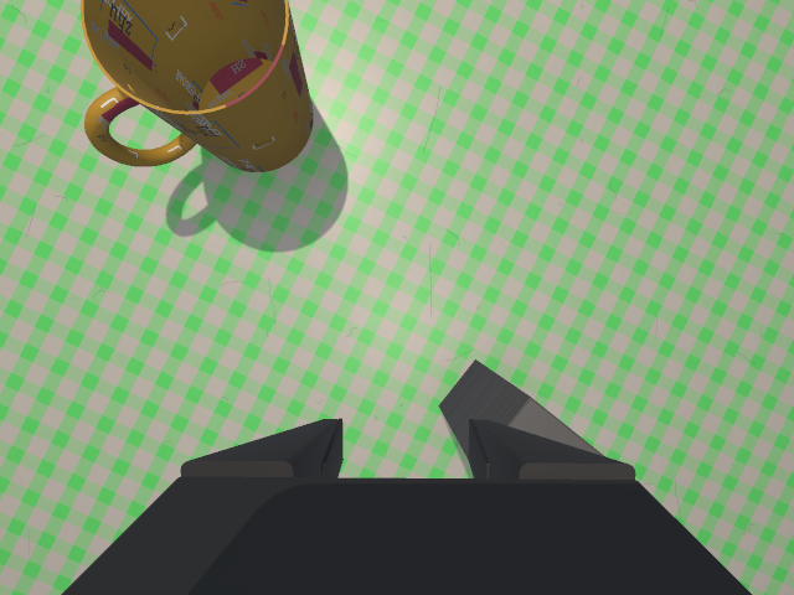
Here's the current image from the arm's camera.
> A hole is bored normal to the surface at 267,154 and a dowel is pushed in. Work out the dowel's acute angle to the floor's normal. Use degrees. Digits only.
87
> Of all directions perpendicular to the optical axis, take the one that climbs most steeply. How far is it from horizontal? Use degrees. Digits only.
3
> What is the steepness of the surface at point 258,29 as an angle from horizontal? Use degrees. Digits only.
87
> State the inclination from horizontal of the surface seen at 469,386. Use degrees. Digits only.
90
